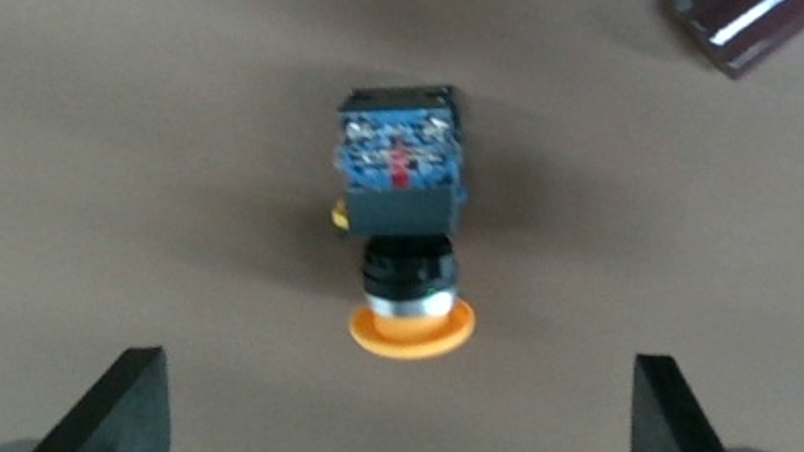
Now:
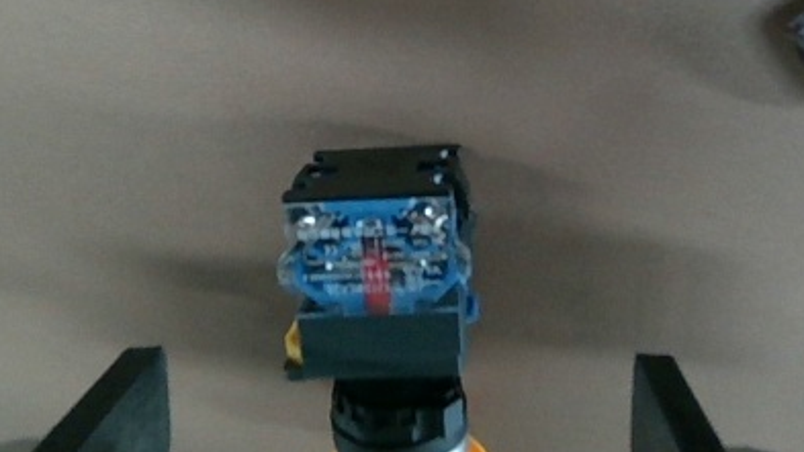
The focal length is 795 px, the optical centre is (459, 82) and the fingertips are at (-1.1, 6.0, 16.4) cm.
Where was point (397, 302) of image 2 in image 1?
[412, 181]
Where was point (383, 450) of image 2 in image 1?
[399, 285]
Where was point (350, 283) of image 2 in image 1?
[381, 167]
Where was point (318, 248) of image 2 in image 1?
[360, 144]
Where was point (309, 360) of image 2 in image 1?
[352, 225]
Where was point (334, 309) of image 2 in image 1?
[370, 186]
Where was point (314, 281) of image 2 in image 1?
[357, 166]
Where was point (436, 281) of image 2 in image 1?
[438, 166]
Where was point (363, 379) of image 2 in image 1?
[388, 236]
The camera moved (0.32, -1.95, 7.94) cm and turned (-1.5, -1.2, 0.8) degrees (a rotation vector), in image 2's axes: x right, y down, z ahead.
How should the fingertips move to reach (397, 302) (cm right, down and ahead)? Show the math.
Same point in image 1: (412, 181)
Lens distortion: small
Corrected for the turn = (412, 181) rotated by (1.5, 1.2, -0.8) degrees = (430, 160)
Parallax in y = 160 - 302 = -142 px
Pixels from centre = 160 - 82 = 78 px
Depth = (focal length · move down - pixels from centre · move ahead) / parallax = (795 · (-1.95) - 78 · 7.94) / (-142) = (-1550.25 - 619.32) / (-142) = -2169.57 / (-142) = 15.3 cm
Right of the camera = (x - centre x) · depth / focal length = (397 - 459) · 15.3 / 795 = -1.2 cm
Down from the camera = (y - centre y) · depth / focal length = (302 - 82) · 15.3 / 795 = 4.2 cm
From the fingertips = (right, down, depth) - fingertips = (-1.2, 4.2, 15.3) - (-1.1, 6.0, 16.4) = (-0.1, -1.8, -1.1) cm
Between the fingers? no
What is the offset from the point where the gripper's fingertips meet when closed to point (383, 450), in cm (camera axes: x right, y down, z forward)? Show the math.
Same point in image 1: (399, 285)
Lens distortion: small
Corrected for the turn = (399, 285) rotated by (1.5, 1.2, -0.8) degrees = (419, 263)
Parallax in y = 263 - 450 = -187 px
Pixels from centre = 263 - 82 = 181 px
Depth = (focal length · move down - pixels from centre · move ahead) / parallax = (795 · (-1.95) - 181 · 7.94) / (-187) = (-1550.25 - 1437.14) / (-187) = -2987.39 / (-187) = 16.0 cm
Right of the camera = (x - centre x) · depth / focal length = (383 - 459) · 16.0 / 795 = -1.5 cm
Down from the camera = (y - centre y) · depth / focal length = (450 - 82) · 16.0 / 795 = 7.4 cm
From the fingertips = (right, down, depth) - fingertips = (-1.5, 7.4, 16.0) - (-1.1, 6.0, 16.4) = (-0.4, 1.4, -0.4) cm
Between the fingers? maybe
